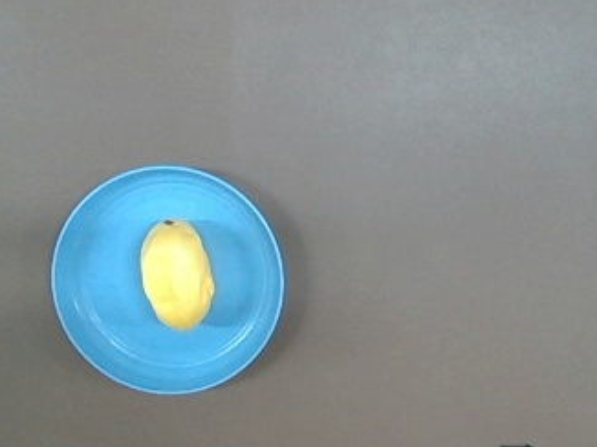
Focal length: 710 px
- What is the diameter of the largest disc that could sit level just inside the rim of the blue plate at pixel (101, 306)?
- 19 cm.
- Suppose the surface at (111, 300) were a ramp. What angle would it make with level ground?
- 4 deg.
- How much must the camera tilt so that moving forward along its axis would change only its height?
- 8 deg.
